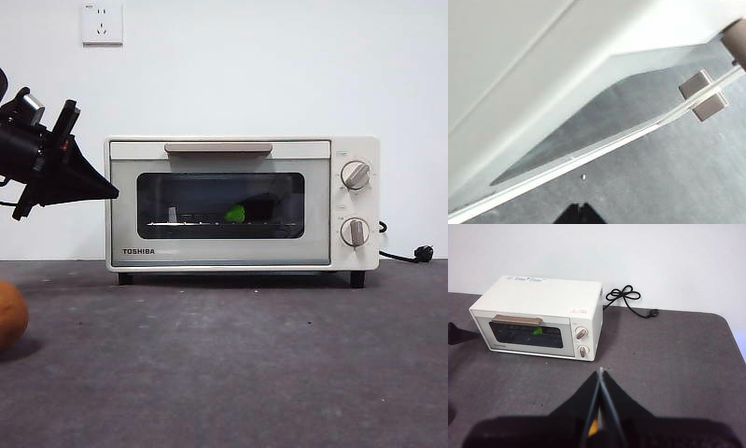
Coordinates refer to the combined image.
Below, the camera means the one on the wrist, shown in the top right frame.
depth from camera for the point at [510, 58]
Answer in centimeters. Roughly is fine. Roughly 11 centimeters.
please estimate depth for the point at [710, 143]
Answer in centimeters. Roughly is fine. Roughly 58 centimeters.
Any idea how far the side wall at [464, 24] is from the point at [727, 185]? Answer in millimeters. Roughly 485 millimeters.
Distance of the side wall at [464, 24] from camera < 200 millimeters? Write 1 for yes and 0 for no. 1
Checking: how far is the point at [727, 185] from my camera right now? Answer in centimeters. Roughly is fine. Roughly 54 centimeters.
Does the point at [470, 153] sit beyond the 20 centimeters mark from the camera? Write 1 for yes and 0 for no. 0
